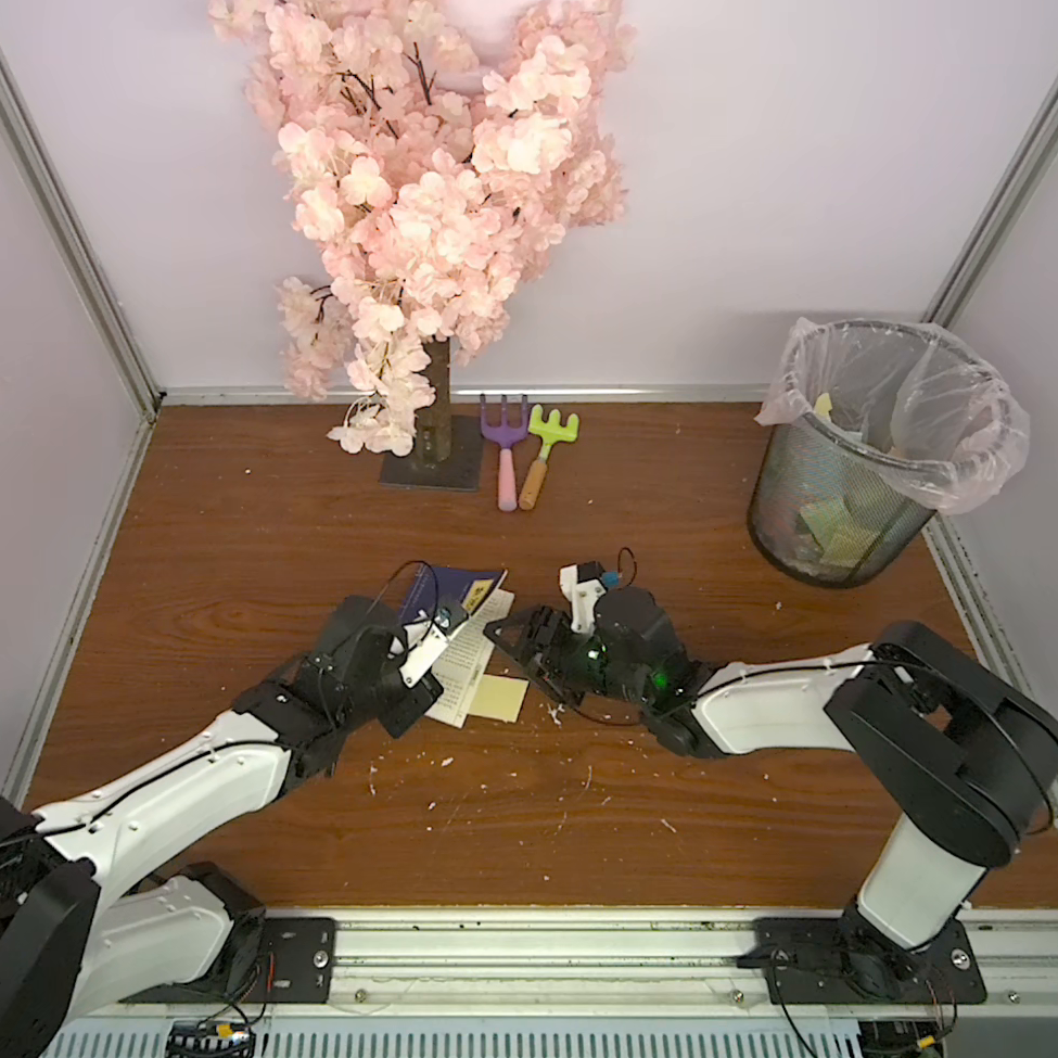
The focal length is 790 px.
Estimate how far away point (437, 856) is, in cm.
81.5
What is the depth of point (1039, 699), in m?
0.97
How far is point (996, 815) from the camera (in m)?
0.45
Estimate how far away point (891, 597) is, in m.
1.00
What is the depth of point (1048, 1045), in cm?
70.6
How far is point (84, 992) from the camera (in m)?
0.50
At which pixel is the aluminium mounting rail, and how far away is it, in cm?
(405, 996), 74.0 cm
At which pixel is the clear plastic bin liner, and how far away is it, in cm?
(918, 407), 94.9 cm
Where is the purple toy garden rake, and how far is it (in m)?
(505, 434), 1.185 m
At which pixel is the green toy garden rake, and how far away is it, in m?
(548, 433), 1.187 m
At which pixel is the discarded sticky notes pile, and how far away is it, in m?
(844, 542), 0.917 m
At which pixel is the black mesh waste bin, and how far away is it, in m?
(823, 509), 0.941 m
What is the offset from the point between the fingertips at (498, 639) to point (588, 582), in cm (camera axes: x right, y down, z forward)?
9.8, -7.0, -2.9
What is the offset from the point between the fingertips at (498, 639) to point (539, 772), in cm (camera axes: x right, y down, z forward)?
4.5, 14.2, -2.2
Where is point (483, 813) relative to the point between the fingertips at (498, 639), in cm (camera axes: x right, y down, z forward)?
-1.8, 17.4, -5.1
